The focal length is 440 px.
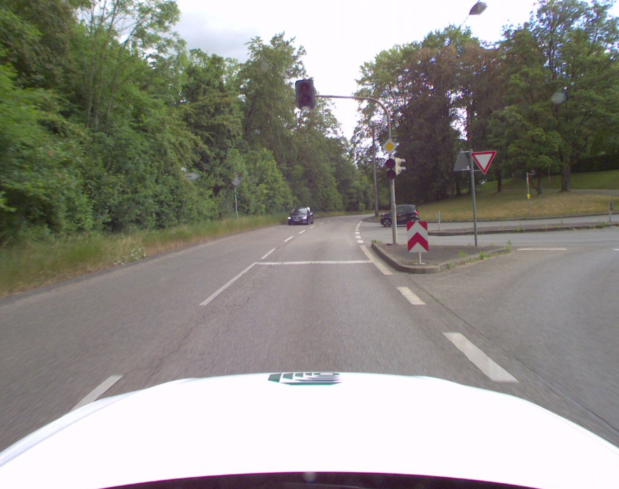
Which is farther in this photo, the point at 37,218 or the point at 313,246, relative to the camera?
the point at 313,246

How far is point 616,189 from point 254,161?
101 feet

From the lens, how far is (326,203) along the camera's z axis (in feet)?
228

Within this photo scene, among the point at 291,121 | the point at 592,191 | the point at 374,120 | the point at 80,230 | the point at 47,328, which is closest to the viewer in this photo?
the point at 47,328

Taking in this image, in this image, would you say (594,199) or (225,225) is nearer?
(225,225)

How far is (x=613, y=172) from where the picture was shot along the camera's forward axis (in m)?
41.9

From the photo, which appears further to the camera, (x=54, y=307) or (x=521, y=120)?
(x=521, y=120)

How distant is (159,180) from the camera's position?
1741 cm

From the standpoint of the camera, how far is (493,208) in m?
35.7

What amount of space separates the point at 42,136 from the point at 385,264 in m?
8.81

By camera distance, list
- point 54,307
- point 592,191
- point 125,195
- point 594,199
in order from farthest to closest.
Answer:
1. point 592,191
2. point 594,199
3. point 125,195
4. point 54,307

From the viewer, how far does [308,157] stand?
55027mm

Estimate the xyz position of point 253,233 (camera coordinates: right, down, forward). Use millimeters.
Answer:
(-3518, -737, 26838)

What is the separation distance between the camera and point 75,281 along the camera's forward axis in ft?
30.7

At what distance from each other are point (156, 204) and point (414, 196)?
41.3 m

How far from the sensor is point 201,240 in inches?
746

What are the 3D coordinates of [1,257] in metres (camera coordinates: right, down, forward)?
(-5.56, 0.21, 7.76)

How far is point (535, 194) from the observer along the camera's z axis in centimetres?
3977

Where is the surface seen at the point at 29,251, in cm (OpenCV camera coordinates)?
(-622, 13, 958)

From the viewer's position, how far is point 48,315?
6511mm

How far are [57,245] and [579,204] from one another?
33620 millimetres

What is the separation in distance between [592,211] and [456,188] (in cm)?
2254

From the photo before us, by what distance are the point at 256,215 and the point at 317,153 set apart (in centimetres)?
3018
